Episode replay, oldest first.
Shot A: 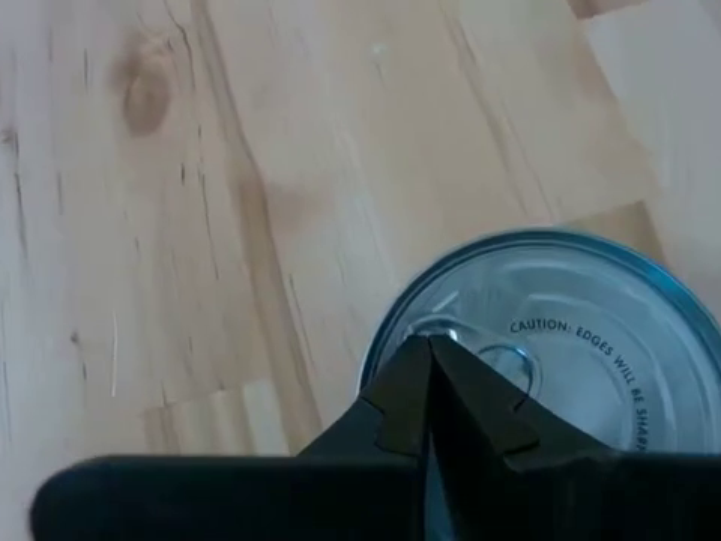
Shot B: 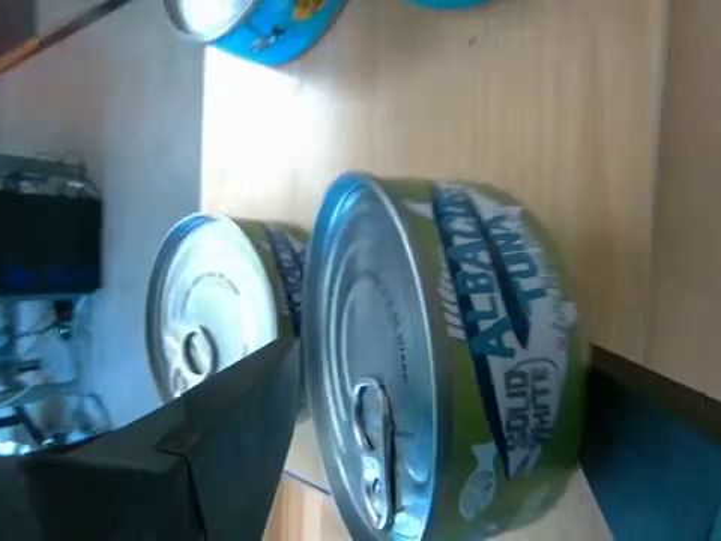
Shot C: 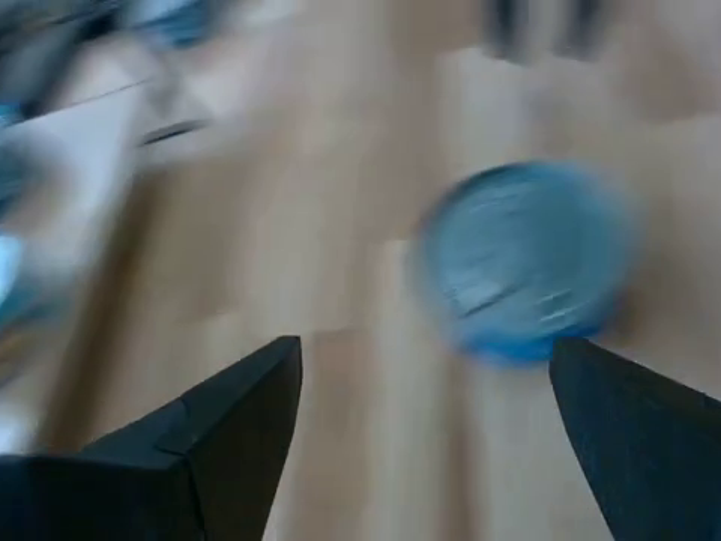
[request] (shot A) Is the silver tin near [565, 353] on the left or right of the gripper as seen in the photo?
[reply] That's right.
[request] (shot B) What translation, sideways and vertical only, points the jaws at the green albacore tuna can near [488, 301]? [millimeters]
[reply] Needs 7 millimetres to the right and 23 millimetres up to point at the green albacore tuna can near [488, 301].
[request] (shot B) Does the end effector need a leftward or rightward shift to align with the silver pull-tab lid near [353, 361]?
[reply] Pretty sure it's left.
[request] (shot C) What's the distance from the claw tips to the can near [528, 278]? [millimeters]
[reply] The gap is 93 millimetres.
